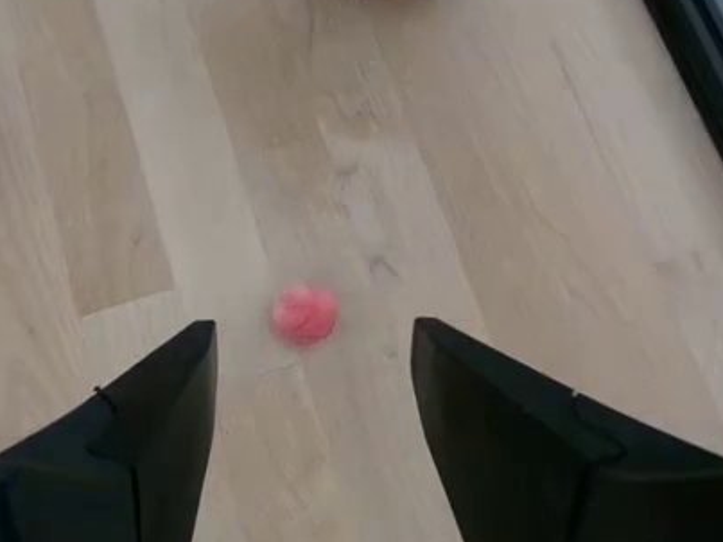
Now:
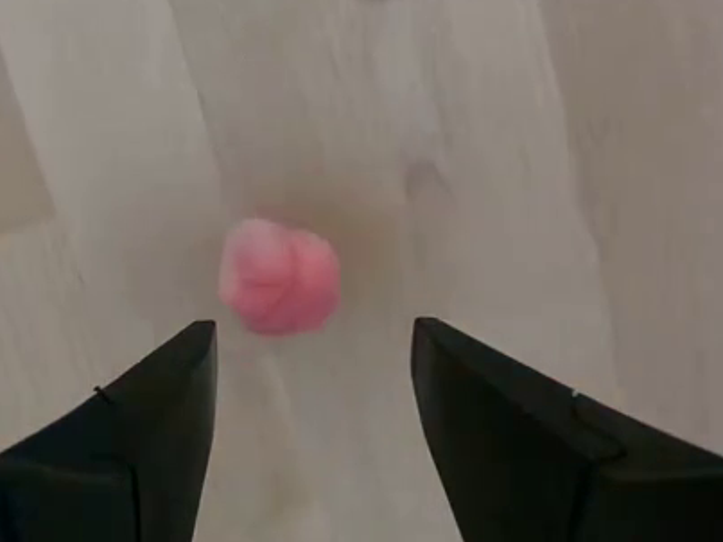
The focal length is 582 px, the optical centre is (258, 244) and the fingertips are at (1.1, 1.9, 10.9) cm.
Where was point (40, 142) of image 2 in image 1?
[169, 248]
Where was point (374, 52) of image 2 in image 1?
[347, 201]
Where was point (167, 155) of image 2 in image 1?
[240, 255]
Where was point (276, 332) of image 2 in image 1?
[303, 343]
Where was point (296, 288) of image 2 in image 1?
[316, 311]
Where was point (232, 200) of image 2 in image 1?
[276, 279]
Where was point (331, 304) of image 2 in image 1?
[334, 322]
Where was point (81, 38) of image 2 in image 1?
[195, 195]
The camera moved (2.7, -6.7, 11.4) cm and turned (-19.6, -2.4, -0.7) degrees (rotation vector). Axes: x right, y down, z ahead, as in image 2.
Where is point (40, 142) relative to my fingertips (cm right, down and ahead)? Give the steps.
Same point in image 1: (169, 248)
Lens distortion: small
With the camera's turn undone = (169, 248) rotated by (19.6, 2.4, 0.7) degrees = (191, 41)
Parallax in x = 191 - 40 = 151 px
Pixels from centre = 191 - 258 = -67 px
Depth = (focal length * move right - pixels from centre * move ahead) / parallax = (582 * 2.7 - (-67) * 11.4) / 151 = (1571.4 - (-763.8)) / 151 = 2335.2 / 151 = 15.5 cm
Right of the camera = (x - centre x) * depth / focal length = (40 - 258) * 15.5 / 582 = -5.8 cm
Down from the camera = (y - centre y) * depth / focal length = (142 - 244) * 15.5 / 582 = -2.7 cm
Offset = (right, down, depth) - fingertips = (-5.8, -2.7, 15.5) - (1.1, 1.9, 10.9) = (-6.9, -4.6, 4.6) cm
Between the fingers? no
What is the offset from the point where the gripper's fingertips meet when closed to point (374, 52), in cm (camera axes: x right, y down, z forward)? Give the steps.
Same point in image 1: (347, 201)
Lens distortion: small
With the camera's turn undone = (347, 201) rotated by (19.6, 2.4, 0.7) degrees = (383, -13)
Parallax in y = -13 - 52 = -65 px
Pixels from centre = -13 - 244 = -257 px
Depth = (focal length * move down - pixels from centre * move ahead) / parallax = (582 * (-6.7) - (-257) * 11.4) / (-65) = (-3899.4 - (-2929.8)) / (-65) = -969.6 / (-65) = 14.9 cm
Right of the camera = (x - centre x) * depth / focal length = (374 - 258) * 14.9 / 582 = 3.0 cm
Down from the camera = (y - centre y) * depth / focal length = (52 - 244) * 14.9 / 582 = -4.9 cm
Offset = (right, down, depth) - fingertips = (3.0, -4.9, 14.9) - (1.1, 1.9, 10.9) = (1.9, -6.8, 4.0) cm
Between the fingers? no
